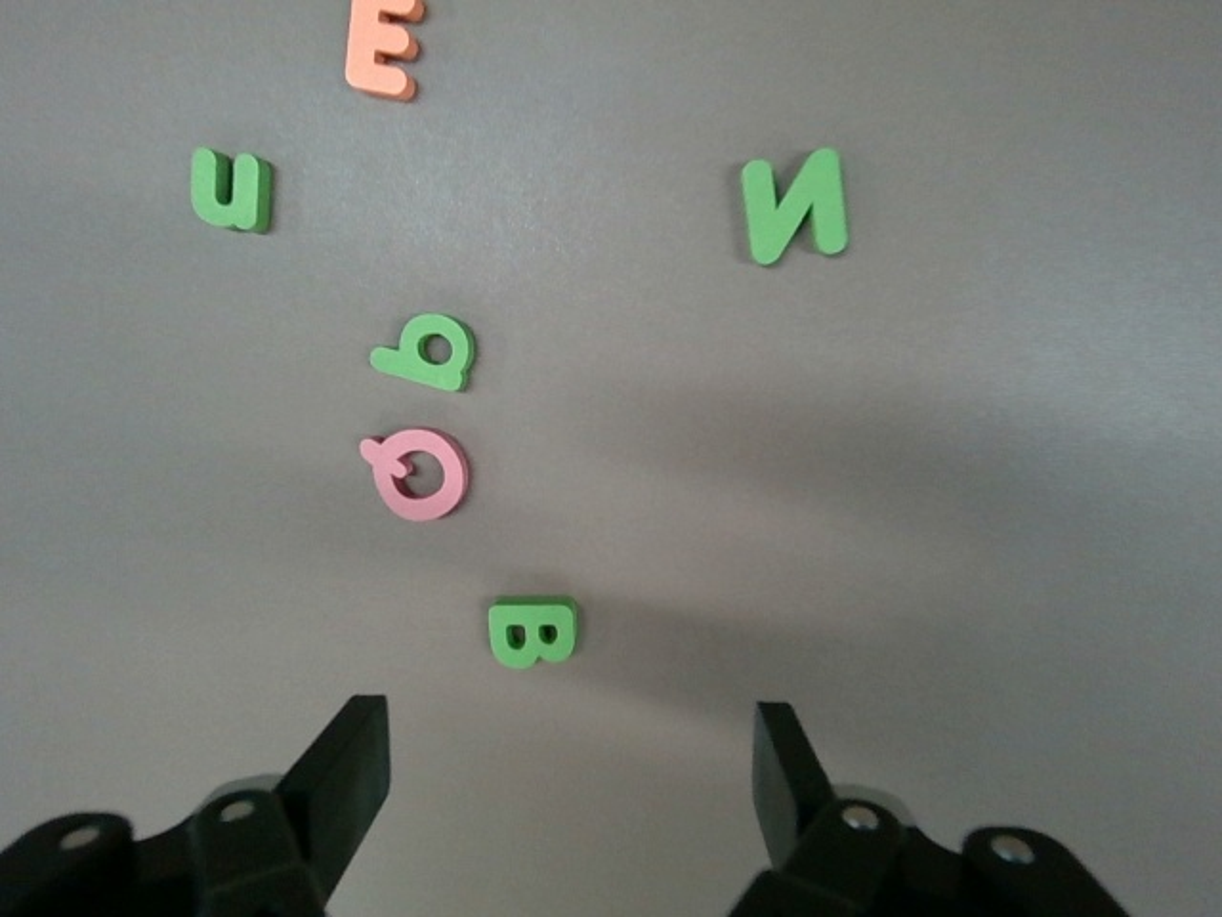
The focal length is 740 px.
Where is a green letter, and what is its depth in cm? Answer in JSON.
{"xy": [816, 191], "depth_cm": 22.9}
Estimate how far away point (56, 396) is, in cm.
27.0
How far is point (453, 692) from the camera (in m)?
0.282
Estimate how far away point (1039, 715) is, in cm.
26.5
